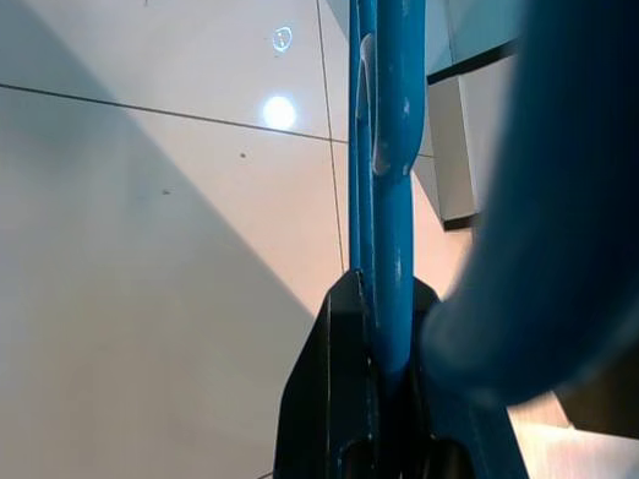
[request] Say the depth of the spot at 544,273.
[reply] About 0.066 m from the camera.
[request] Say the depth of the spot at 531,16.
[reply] About 0.059 m from the camera.
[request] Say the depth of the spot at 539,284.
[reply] About 0.066 m from the camera.
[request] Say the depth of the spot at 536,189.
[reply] About 0.063 m from the camera.
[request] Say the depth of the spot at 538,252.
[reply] About 0.065 m from the camera.
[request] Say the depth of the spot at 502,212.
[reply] About 0.067 m from the camera.
